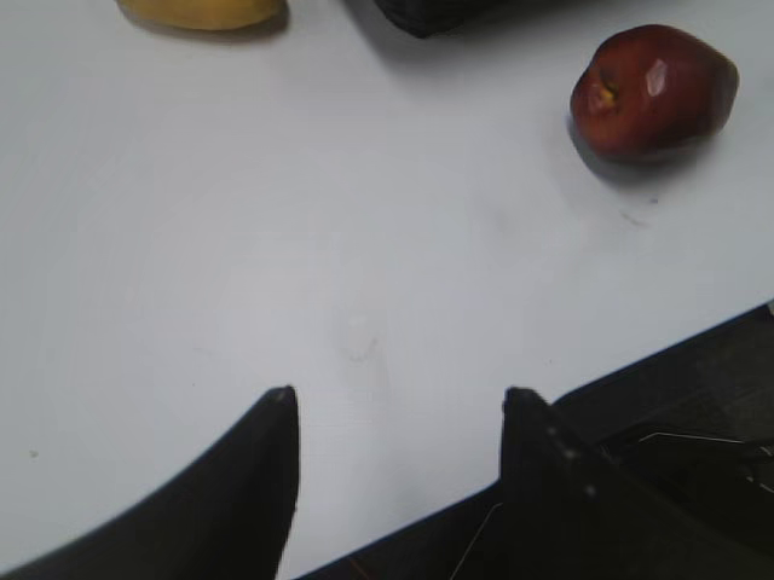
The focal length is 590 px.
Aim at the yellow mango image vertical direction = up
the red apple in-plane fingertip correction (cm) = right 13.1 / up 4.7
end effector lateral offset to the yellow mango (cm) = left 11.5
